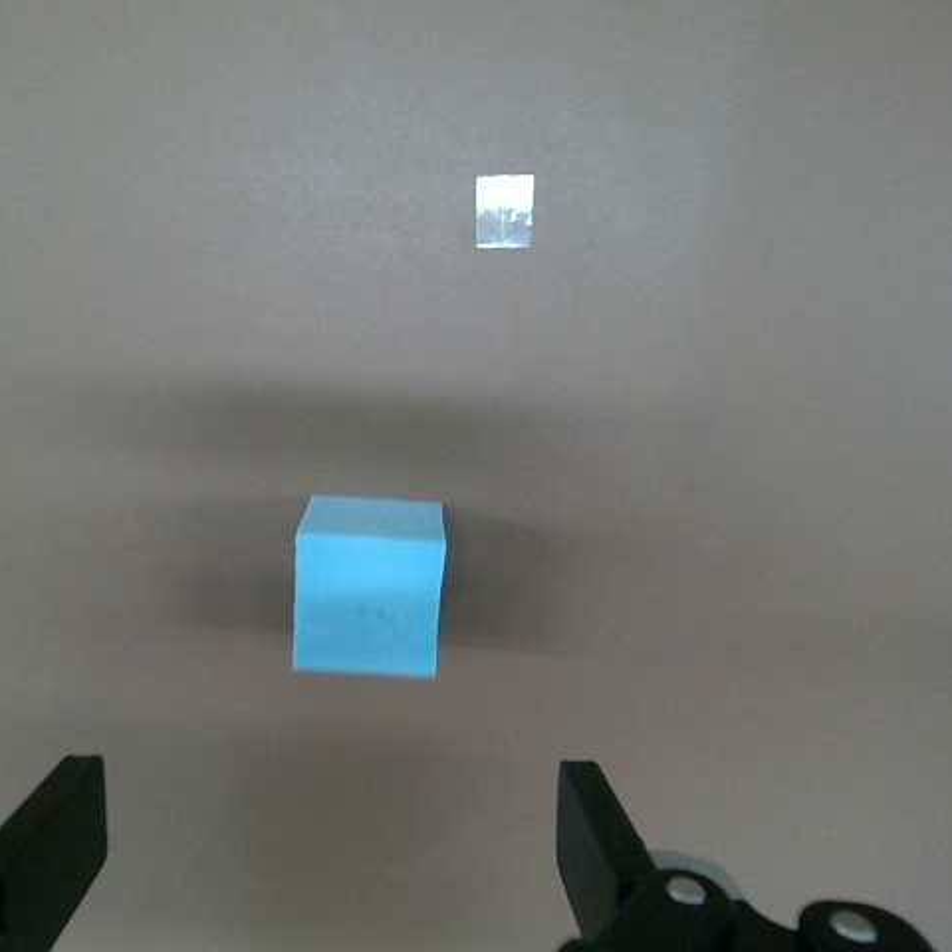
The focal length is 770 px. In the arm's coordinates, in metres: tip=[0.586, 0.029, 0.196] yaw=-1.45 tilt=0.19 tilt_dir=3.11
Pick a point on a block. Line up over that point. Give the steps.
Block: at (367, 590)
Where the gripper would land: (365, 549)
Gap right in the picture ≈ 0.000 m
Gap up in the picture ≈ -0.017 m
Picture right, in the arm's axes = (cos(yaw), sin(yaw)) = (cos(-1.45), sin(-1.45)) = (0.121, -0.993)
Picture up, in the arm's axes = (-sin(yaw), cos(yaw)) = (0.993, 0.121)
Move = gap right × picture right + gap up × picture up = 0.000 × (0.121, -0.993) + (-0.017) × (0.993, 0.121) = (-0.017, -0.002) m
New position = tip + move = (0.586, 0.029) + (-0.017, -0.002) = (0.569, 0.027) m
Length of the move = √((-0.017)² + (-0.002)²) = 0.017 m
Lined up before the move (within 0.02 m)? 0.017 < 0.02, so yes
